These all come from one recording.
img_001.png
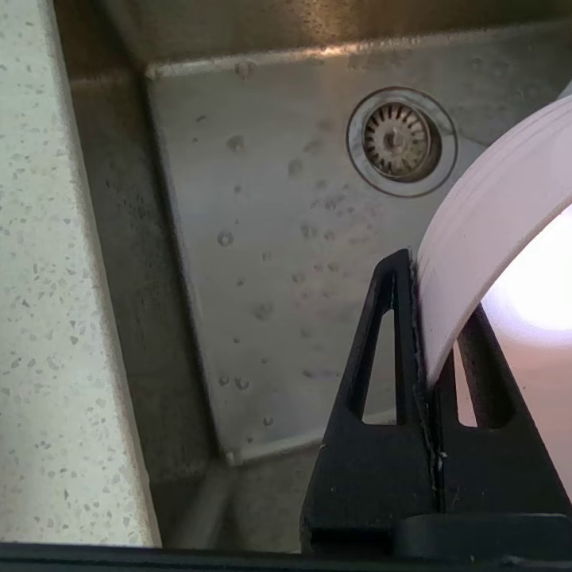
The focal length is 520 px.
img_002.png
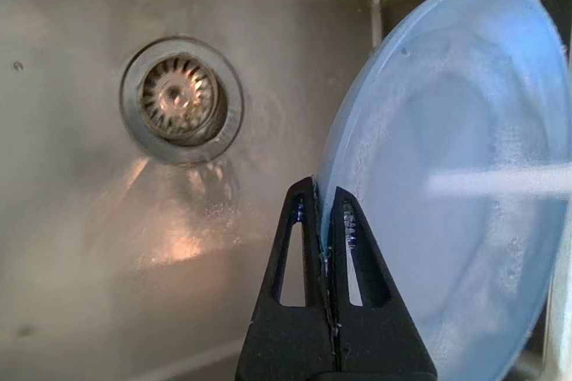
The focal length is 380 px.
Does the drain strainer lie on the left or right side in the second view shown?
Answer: Left
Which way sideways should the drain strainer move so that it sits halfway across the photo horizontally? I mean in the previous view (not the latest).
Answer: Left
